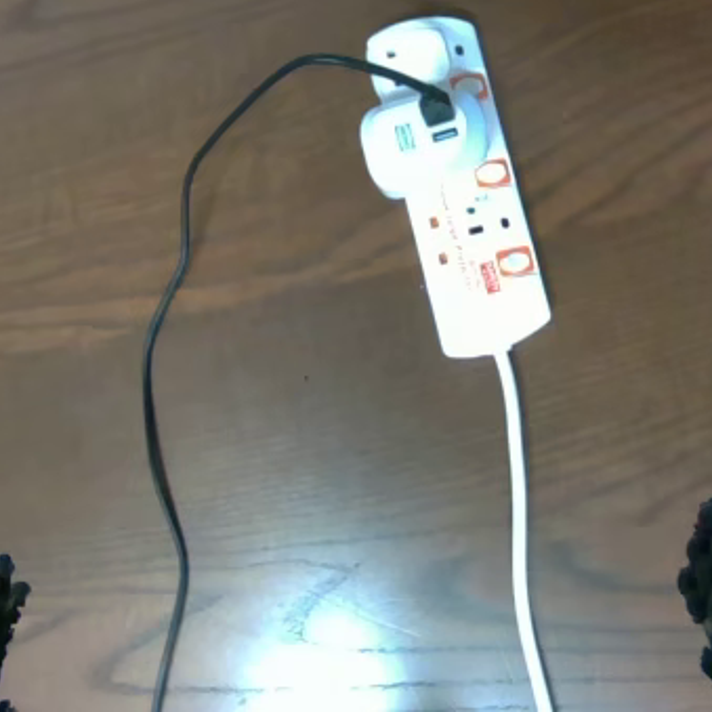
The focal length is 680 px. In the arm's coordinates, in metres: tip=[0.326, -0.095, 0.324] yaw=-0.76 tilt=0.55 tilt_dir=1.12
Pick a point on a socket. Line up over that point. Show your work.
Socket: pixel (465, 208)
Where the gripper would land: (424, 438)
Error right in the image: about 0.027 m
Error up in the image: about 0.136 m
Image right, in the arm's axes = (cos(yaw), sin(yaw)) = (cos(-0.76), sin(-0.76)) = (0.725, -0.689)
Image up, in the arm's axes = (-sin(yaw), cos(yaw)) = (0.689, 0.725)
Move = error right * image right + error up * image up = 0.027 * (0.725, -0.689) + 0.136 * (0.689, 0.725) = (0.113, 0.080) m
New position = tip + move = (0.326, -0.095) + (0.113, 0.080) = (0.439, -0.015) m
Distance to move = sqrt(0.113^2 + 0.080^2) = 0.138 m
Lined up already (within 0.02 m)? 0.138 >= 0.02, so no
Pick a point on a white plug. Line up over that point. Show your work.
White plug: pixel (402, 133)
Where the gripper would land: (424, 438)
Error right in the image: about -0.007 m
Error up in the image: about 0.170 m
Image right, in the arm's axes = (cos(yaw), sin(yaw)) = (cos(-0.76), sin(-0.76)) = (0.725, -0.689)
Image up, in the arm's axes = (-sin(yaw), cos(yaw)) = (0.689, 0.725)
Move = error right * image right + error up * image up = -0.007 * (0.725, -0.689) + 0.170 * (0.689, 0.725) = (0.112, 0.128) m
New position = tip + move = (0.326, -0.095) + (0.112, 0.128) = (0.438, 0.033) m
Distance to move = sqrt(0.112^2 + 0.128^2) = 0.170 m
Lined up already (within 0.02 m)? 0.170 >= 0.02, so no
